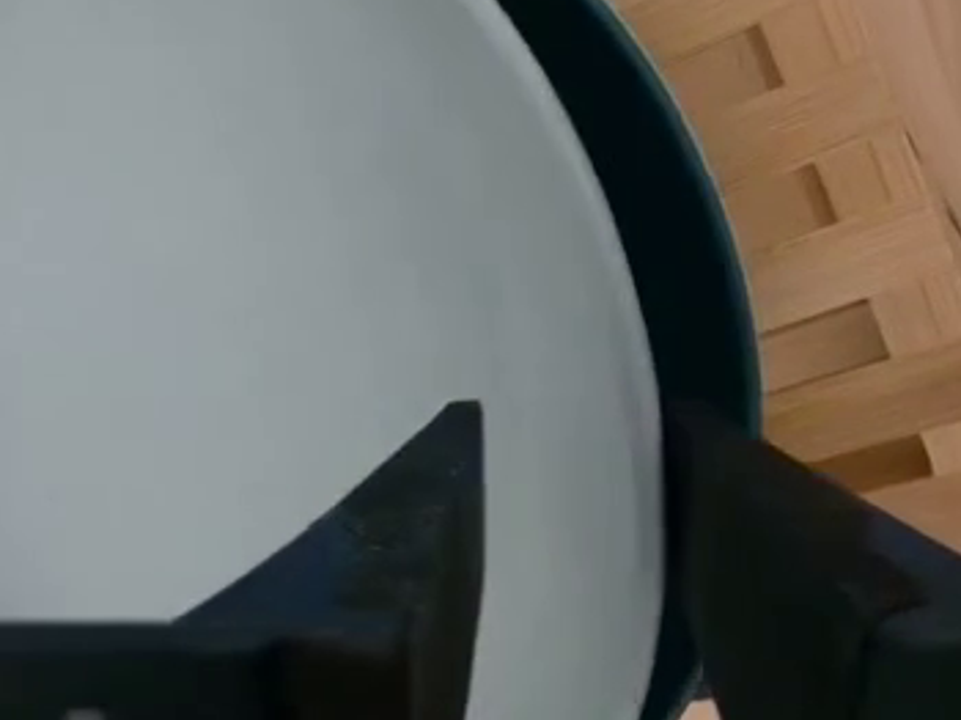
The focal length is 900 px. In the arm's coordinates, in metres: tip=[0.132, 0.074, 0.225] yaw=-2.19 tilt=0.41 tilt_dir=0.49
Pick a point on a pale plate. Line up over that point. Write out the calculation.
Pale plate: at (190, 215)
Going straight down, the gripper lands at: (765, 222)
Gap right in the picture ≈ -0.081 m
Gap up in the picture ≈ 0.020 m
Picture right, in the arm's axes = (cos(yaw), sin(yaw)) = (cos(-2.19), sin(-2.19)) = (-0.580, -0.814)
Picture up, in the arm's axes = (-sin(yaw), cos(yaw)) = (0.814, -0.580)
Move = gap right * picture right + gap up * picture up = -0.081 * (-0.580, -0.814) + 0.020 * (0.814, -0.580) = (0.063, 0.054) m
Target = tip + move = (0.132, 0.074) + (0.063, 0.054) = (0.195, 0.128) m
Length of the move = sqrt(0.063^2 + 0.054^2) = 0.083 m
Lined up before moving (within 0.02 m)? 0.083 >= 0.02, so no
